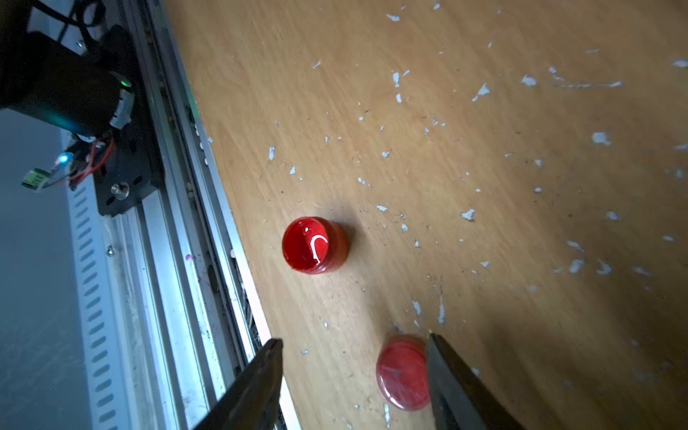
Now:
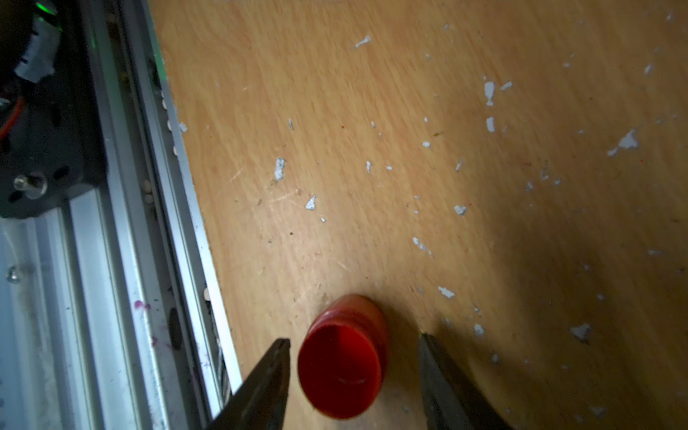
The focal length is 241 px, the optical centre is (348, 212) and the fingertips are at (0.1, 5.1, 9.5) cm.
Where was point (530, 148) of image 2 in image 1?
[424, 107]
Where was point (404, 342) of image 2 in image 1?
[357, 245]
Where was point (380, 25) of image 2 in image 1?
[326, 53]
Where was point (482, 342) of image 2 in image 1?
[407, 235]
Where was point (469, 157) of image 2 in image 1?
[388, 120]
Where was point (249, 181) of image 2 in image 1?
[253, 164]
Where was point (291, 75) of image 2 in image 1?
[275, 94]
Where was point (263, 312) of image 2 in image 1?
[267, 246]
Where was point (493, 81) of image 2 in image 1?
[397, 71]
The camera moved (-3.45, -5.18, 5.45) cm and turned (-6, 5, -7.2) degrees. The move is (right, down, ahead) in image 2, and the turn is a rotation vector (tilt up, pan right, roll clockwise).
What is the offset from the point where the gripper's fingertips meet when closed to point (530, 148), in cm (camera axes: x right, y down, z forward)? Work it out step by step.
Match in image 1: (424, 107)
Lens distortion: small
Corrected for the turn = (424, 107) rotated by (6, -5, 7.2) degrees = (419, 88)
Shift in x = 419 - 530 = -111 px
Pixels from centre = 419 - 348 = 71 px
Depth = (focal length · move right - pixels from centre · move ahead) / shift = (241 · (-3.45) - 71 · 5.45) / (-111) = (-831.45 - 386.95) / (-111) = -1218.4 / (-111) = 11.0 cm
Right of the camera = (x - centre x) · depth / focal length = (530 - 348) · 11.0 / 241 = 8.3 cm
Down from the camera = (y - centre y) · depth / focal length = (148 - 212) · 11.0 / 241 = -2.9 cm
Offset = (right, down, depth) - fingertips = (8.3, -2.9, 11.0) - (0.1, 5.1, 9.5) = (8.2, -8.0, 1.5) cm
Would closing now pinch that exact spot? no
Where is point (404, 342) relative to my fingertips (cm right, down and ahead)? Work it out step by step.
Match in image 1: (357, 245)
Lens distortion: small
Corrected for the turn = (357, 245) rotated by (6, -5, 7.2) degrees = (333, 219)
Shift in y = 219 - 342 = -123 px
Pixels from centre = 219 - 212 = 7 px
Depth = (focal length · move down - pixels from centre · move ahead) / shift = (241 · (-5.18) - 7 · 5.45) / (-123) = (-1248.38 - 38.15) / (-123) = -1286.53 / (-123) = 10.5 cm
Right of the camera ≈ 2.4 cm
Down from the camera ≈ 5.3 cm
Offset = (right, down, depth) - fingertips = (2.4, 5.3, 10.5) - (0.1, 5.1, 9.5) = (2.3, 0.2, 1.0) cm
Would closing now pinch that exact spot? maybe
